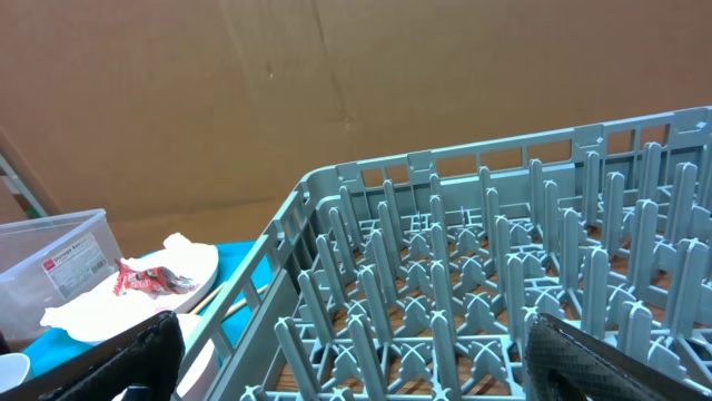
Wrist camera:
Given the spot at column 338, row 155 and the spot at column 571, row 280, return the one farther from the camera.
The spot at column 338, row 155

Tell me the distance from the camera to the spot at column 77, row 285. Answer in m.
0.504 m

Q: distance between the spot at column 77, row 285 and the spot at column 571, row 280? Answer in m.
0.611 m

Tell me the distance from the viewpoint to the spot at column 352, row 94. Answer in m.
0.583 m

